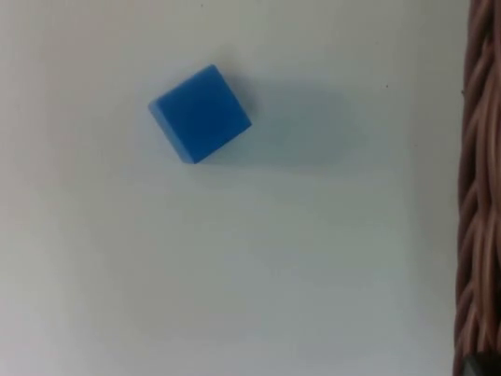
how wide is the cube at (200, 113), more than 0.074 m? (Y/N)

N

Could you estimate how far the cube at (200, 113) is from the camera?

Maybe 0.242 m.

